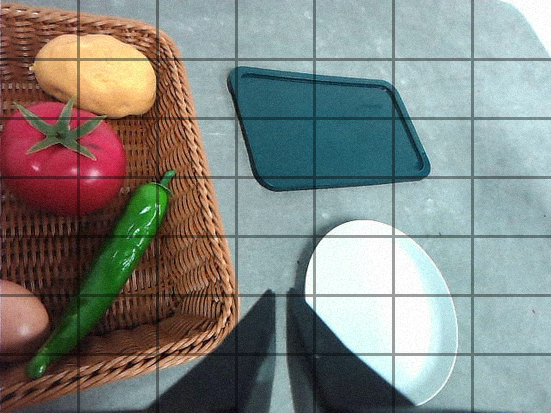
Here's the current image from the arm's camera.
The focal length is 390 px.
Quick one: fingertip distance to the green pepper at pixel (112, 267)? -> 202 mm.
